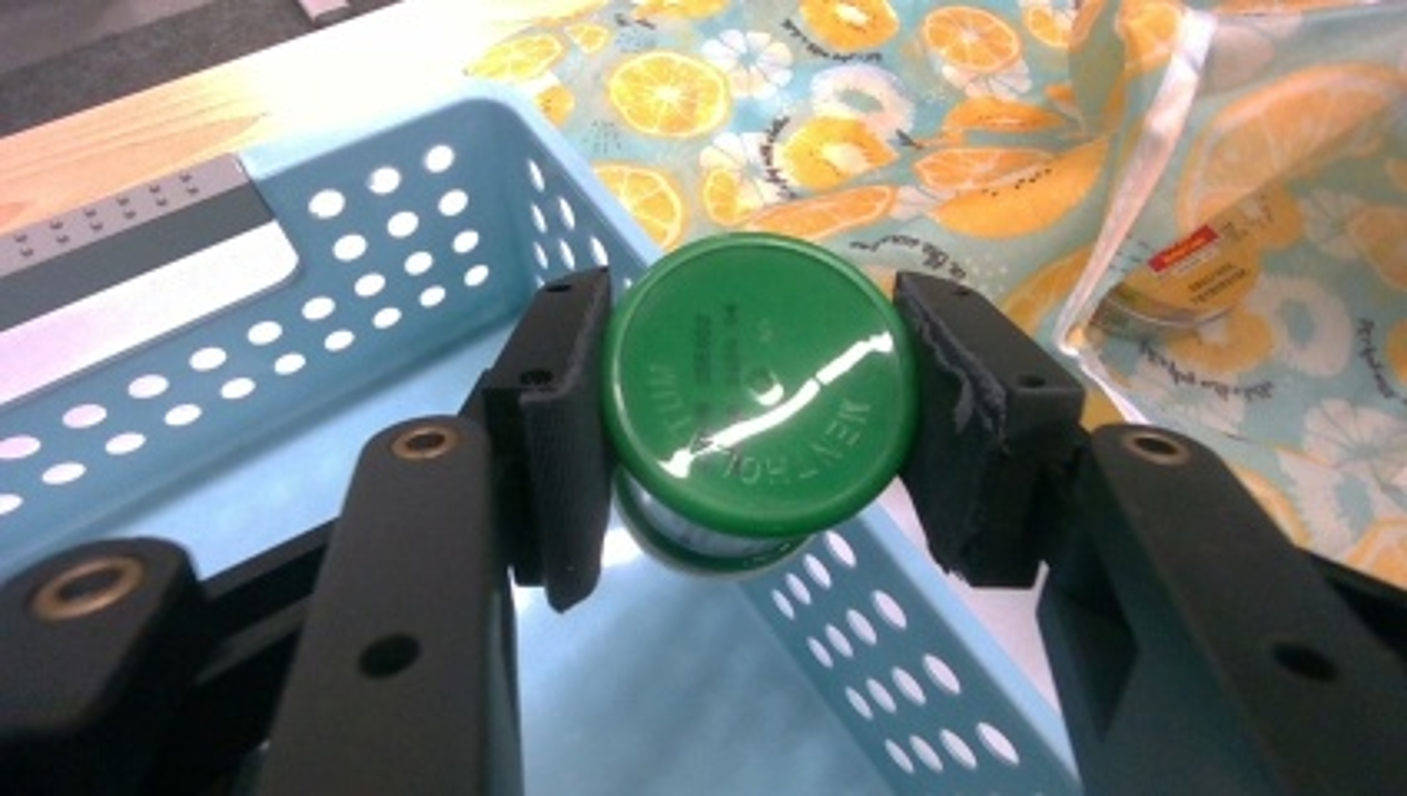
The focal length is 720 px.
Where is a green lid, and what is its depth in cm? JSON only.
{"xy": [758, 359], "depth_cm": 8.2}
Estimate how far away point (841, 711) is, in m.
0.189
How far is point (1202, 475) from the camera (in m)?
0.070
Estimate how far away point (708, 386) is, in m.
0.080
